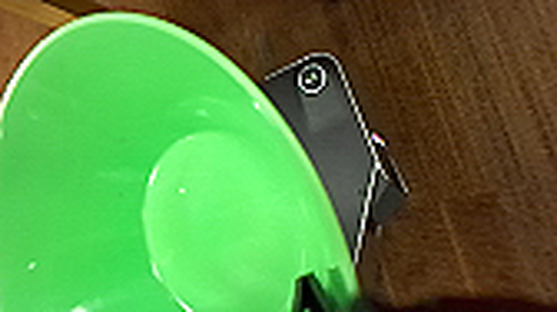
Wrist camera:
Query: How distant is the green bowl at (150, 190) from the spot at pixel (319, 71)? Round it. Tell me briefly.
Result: approx 51 centimetres
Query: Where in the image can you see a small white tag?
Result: I can't spot any small white tag.
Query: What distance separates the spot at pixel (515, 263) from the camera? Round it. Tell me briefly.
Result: Close to 67 centimetres.
